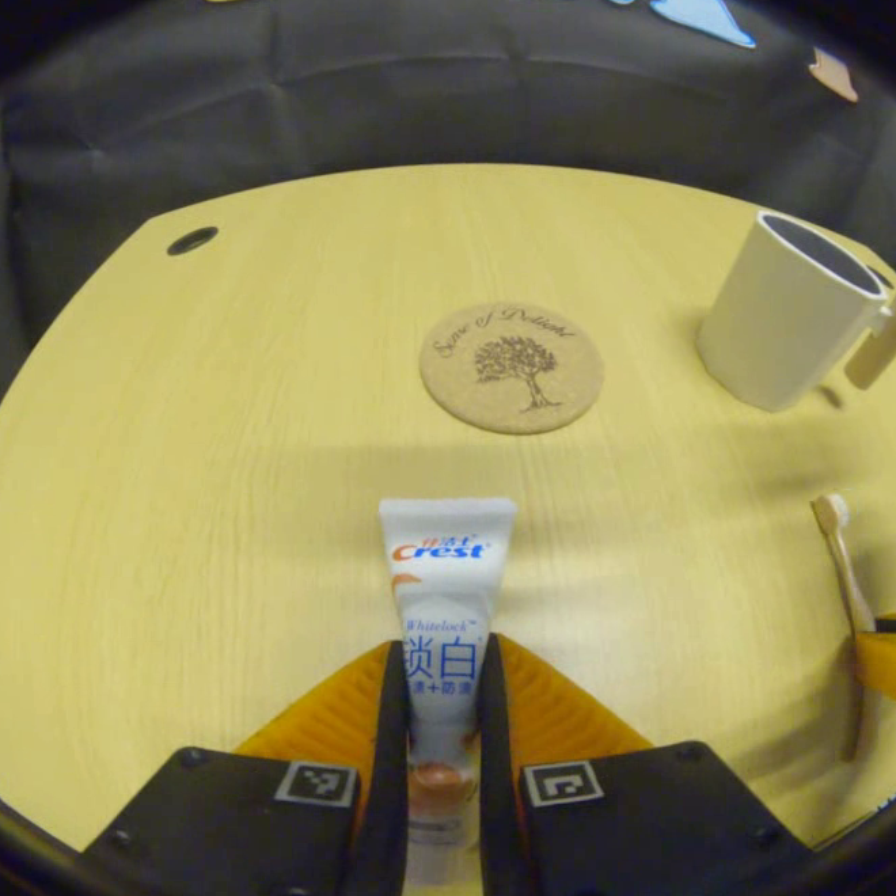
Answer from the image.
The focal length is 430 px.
Input: To find the cup in a copy of this photo flipped top-to-bottom, should you look on the right or left?
Output: right
Input: If someone said the cup is to the right of the white toothpaste in this photo, would they be wrong?
Output: no
Input: If this scene were split into depth-ordered layers for compositing, would the layer for the white toothpaste sit above the layer for the cup?
Output: yes
Input: If the picture were mirrored top-to-bottom, would the cup then sit nearer the bottom edge than the white toothpaste?
Output: yes
Input: With focus locked on the white toothpaste, does the cup sit behind the focus or in front of the focus?
Output: behind the focus
